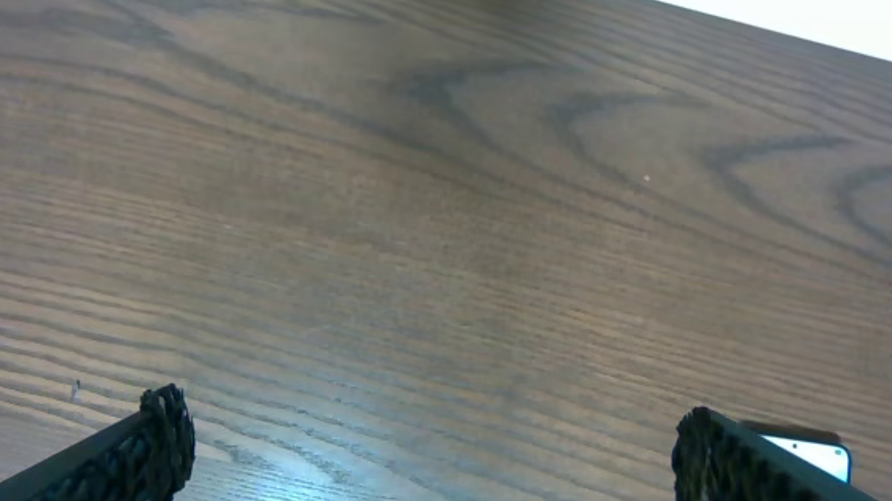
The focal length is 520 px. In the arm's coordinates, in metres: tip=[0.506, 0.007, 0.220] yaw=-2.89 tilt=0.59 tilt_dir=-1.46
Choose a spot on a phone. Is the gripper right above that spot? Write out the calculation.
Phone: at (814, 446)
Where the gripper would land: (396, 359)
Offset right in the image ≈ 0.264 m
Offset up in the image ≈ -0.054 m
Image right, in the arm's axes = (cos(yaw), sin(yaw)) = (cos(-2.89), sin(-2.89)) = (-0.969, -0.249)
Image up, in the arm's axes = (-sin(yaw), cos(yaw)) = (0.249, -0.969)
Move = offset right × image right + offset up × image up = 0.264 × (-0.969, -0.249) + (-0.054) × (0.249, -0.969) = (-0.269, -0.013) m
New position = tip + move = (0.506, 0.007) + (-0.269, -0.013) = (0.237, -0.006) m
Length of the move = √((-0.269)² + (-0.013)²) = 0.269 m
Lined up (within 0.02 m)? 0.269 ≥ 0.02, so no
